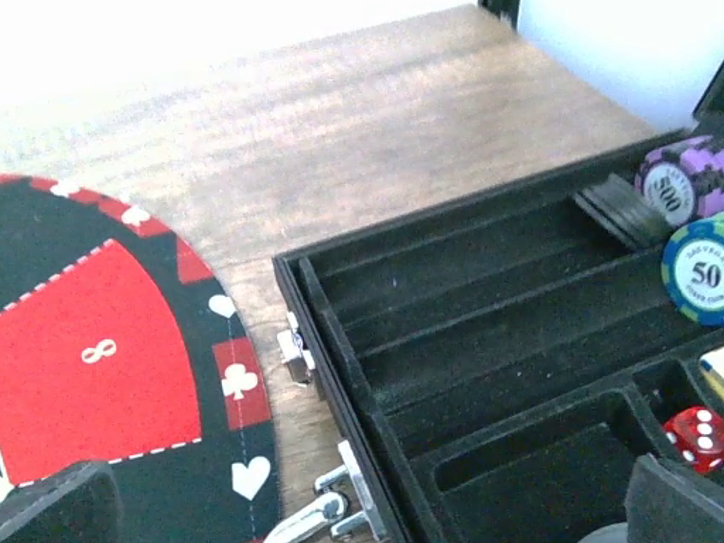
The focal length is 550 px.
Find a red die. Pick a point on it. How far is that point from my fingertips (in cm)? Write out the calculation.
Where the fingertips would meet: at (371, 496), depth ≈ 9.5 cm
Red die: at (699, 431), depth ≈ 17.5 cm
Ahead = object depth − fingertip depth = 17.5 − 9.5 = 8.0 cm
Right of the fingertips ≈ 10.6 cm
Down from the fingertips ≈ 0.9 cm
Straight-line distance = √(ahead² + right² + down²) = √(8.0² + 10.6² + 0.9²) = 13.3 cm
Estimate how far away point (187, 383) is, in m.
0.218
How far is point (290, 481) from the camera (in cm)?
18.9
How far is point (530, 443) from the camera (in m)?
0.186
